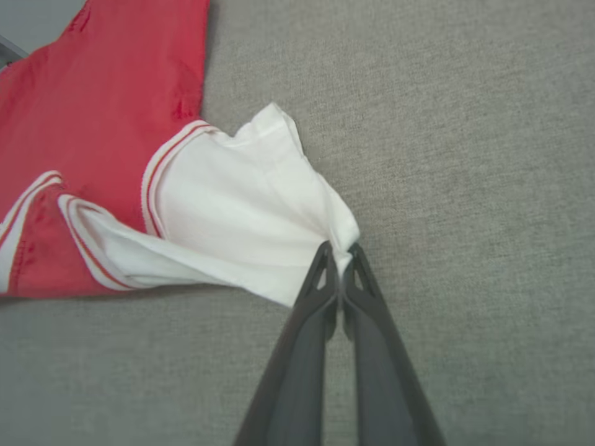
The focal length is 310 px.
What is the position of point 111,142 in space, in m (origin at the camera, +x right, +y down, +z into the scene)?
(-0.138, -0.060, 0.238)

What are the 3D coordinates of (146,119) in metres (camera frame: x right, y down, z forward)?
(-0.107, -0.075, 0.227)

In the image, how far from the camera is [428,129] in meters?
0.140

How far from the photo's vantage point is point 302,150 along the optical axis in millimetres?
163

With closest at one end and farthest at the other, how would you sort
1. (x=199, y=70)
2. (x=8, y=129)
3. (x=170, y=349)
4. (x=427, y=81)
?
(x=427, y=81), (x=170, y=349), (x=199, y=70), (x=8, y=129)

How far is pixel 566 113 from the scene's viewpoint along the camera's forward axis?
0.382ft

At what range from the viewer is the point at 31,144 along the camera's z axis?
12.01 inches

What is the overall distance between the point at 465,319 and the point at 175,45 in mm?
261

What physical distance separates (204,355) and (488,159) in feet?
0.545

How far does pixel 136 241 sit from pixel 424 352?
14.0cm

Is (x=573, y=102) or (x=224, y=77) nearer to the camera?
(x=573, y=102)

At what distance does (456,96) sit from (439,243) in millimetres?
74

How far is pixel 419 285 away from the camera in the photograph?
4.86 inches

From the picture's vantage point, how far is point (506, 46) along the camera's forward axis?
13.7 cm

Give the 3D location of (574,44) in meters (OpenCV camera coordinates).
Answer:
(0.129, -0.084, 0.124)

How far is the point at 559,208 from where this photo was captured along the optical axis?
10.8cm

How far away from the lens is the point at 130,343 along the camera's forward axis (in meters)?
0.183

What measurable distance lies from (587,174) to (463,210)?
49 mm

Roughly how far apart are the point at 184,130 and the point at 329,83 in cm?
9.6

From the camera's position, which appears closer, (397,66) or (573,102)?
(573,102)

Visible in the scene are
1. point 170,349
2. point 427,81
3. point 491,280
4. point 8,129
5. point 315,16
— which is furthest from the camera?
point 8,129

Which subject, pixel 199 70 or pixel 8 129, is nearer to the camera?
pixel 199 70

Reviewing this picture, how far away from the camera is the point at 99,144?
24.6 centimetres
